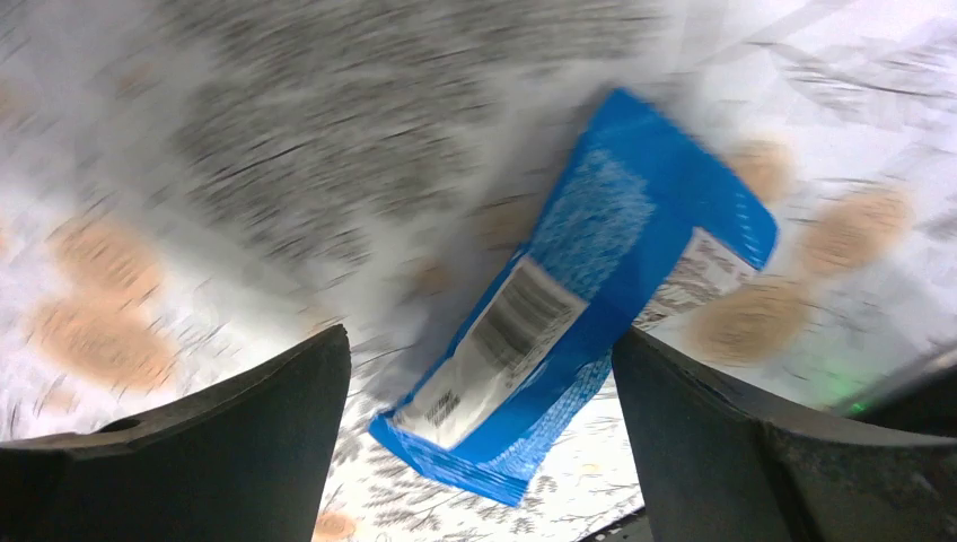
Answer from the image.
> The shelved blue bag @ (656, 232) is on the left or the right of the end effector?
Right
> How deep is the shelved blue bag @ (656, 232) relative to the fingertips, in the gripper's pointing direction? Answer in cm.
0.9 cm
